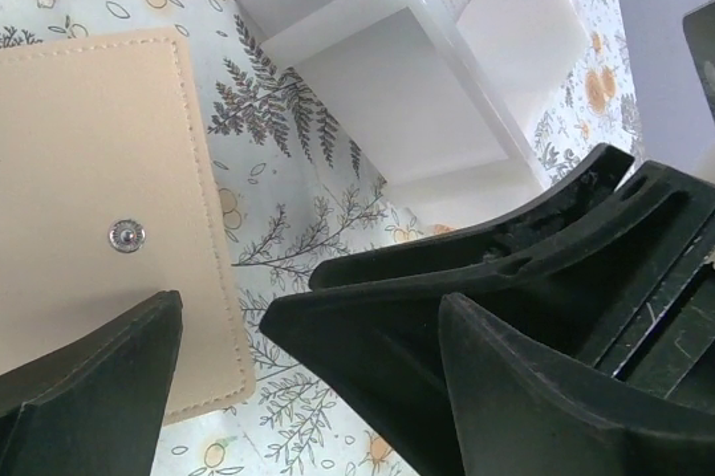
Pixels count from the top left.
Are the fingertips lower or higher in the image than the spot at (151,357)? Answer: Higher
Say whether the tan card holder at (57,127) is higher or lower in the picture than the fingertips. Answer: Higher
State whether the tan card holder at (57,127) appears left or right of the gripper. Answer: Left
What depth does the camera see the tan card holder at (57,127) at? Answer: 14.3 cm
